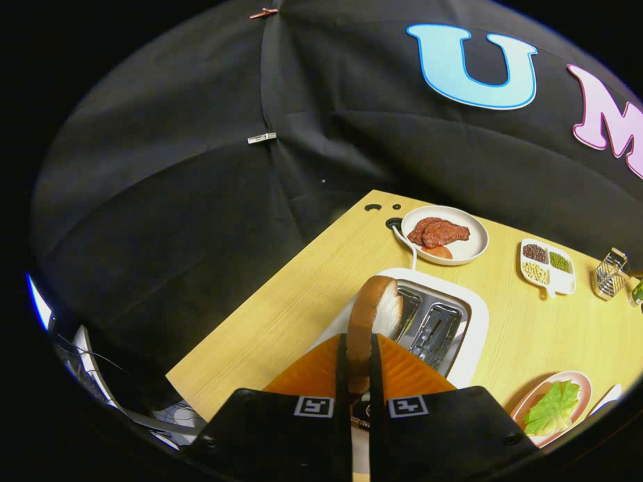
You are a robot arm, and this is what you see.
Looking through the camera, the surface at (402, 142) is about 22.0 inches away.
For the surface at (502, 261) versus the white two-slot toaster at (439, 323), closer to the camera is the white two-slot toaster at (439, 323).
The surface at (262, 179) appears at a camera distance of 29.5 inches.
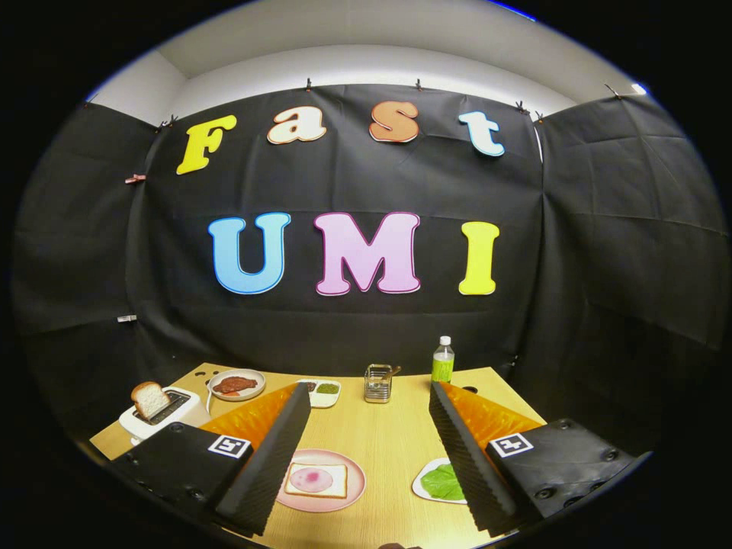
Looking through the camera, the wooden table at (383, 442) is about 17.4 inches away.
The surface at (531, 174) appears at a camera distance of 35.4 inches.
